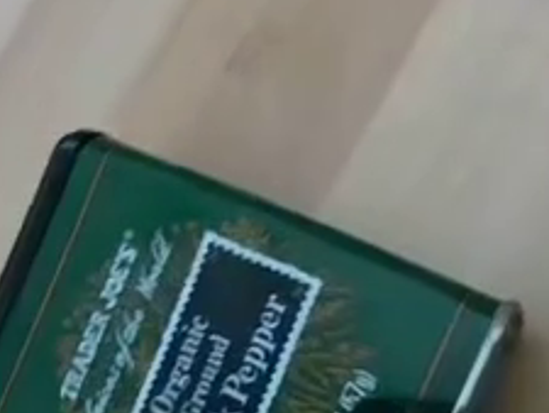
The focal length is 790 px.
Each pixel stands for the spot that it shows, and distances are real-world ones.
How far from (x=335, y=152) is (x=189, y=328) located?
5.0 cm

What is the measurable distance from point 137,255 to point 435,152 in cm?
5.8

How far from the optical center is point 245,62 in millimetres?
163

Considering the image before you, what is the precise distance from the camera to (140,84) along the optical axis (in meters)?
0.170

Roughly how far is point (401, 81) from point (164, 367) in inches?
2.77

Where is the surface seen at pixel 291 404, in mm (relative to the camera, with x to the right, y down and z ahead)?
(3, 29, 112)

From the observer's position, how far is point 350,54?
0.512 feet

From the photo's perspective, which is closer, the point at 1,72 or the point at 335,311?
the point at 335,311

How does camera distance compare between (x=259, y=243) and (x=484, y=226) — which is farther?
(x=484, y=226)

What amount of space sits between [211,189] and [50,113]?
6.7 centimetres

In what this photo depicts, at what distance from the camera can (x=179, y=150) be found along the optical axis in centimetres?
16.4

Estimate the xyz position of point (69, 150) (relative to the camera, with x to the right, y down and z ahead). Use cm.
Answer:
(-3.4, -0.9, 13.4)

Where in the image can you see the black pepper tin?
(211, 353)

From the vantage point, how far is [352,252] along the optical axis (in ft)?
0.377

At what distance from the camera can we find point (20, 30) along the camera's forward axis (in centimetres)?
18.3

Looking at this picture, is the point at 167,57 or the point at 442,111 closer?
the point at 442,111

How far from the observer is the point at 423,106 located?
0.490 feet

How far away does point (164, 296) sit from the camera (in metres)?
0.123
